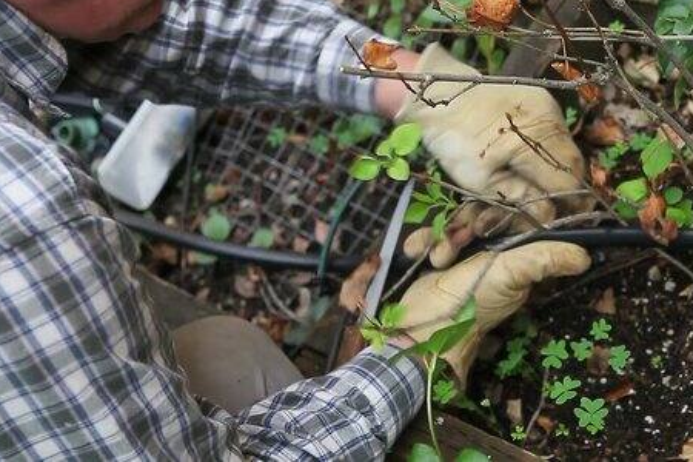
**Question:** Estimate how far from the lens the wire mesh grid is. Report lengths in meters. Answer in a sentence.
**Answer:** Judging by eye, the wire mesh grid is 1.98 m from the camera.

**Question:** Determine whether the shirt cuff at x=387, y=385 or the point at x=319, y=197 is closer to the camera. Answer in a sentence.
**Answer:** Between the shirt cuff at x=387, y=385 and the point at x=319, y=197, the one closer to the camera is the shirt cuff at x=387, y=385.

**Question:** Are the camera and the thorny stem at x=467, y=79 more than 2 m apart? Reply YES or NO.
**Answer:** NO

